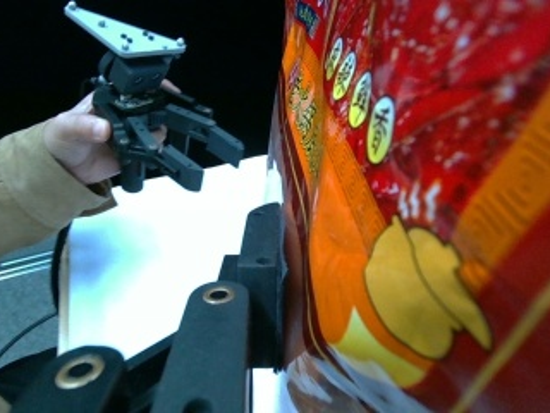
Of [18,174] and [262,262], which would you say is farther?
[18,174]

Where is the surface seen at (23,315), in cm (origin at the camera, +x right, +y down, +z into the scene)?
(-77.2, 33.5, 115.8)

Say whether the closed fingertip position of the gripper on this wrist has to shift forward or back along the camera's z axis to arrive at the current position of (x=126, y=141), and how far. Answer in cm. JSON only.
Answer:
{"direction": "forward", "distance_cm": 22.1}

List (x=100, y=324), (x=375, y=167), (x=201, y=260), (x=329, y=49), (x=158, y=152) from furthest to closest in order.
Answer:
(x=201, y=260) → (x=100, y=324) → (x=158, y=152) → (x=329, y=49) → (x=375, y=167)

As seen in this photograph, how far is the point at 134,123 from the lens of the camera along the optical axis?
1.119 ft

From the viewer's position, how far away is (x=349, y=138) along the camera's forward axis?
0.238ft

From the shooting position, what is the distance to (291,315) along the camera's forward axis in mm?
91

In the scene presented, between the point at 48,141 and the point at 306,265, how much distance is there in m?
0.362

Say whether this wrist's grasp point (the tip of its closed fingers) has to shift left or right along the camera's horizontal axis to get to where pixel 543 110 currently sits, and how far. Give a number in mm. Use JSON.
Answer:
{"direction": "right", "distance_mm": 16}

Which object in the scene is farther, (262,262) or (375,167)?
(262,262)

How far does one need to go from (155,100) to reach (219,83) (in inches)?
33.02

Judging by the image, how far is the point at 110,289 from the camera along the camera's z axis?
16.55 inches

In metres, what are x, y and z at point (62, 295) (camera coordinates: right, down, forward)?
(-0.234, 0.098, 0.416)

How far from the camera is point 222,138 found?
0.348 metres

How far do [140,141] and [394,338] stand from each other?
0.325m

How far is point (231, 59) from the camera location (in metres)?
1.130

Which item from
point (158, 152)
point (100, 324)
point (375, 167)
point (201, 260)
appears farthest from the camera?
point (201, 260)

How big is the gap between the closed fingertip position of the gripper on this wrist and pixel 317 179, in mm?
29

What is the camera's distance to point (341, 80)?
0.080 metres

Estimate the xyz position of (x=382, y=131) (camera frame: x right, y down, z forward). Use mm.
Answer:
(18, -12, 62)

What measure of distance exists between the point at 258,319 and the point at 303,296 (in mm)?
15

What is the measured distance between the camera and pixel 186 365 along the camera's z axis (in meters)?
0.062

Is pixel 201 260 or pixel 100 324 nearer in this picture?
pixel 100 324

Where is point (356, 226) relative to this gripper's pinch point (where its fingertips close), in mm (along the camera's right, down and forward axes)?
(3, -3, -47)

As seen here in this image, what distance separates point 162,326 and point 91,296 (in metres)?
0.093

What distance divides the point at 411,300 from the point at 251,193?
50.9 cm

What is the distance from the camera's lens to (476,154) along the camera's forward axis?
0.044 m
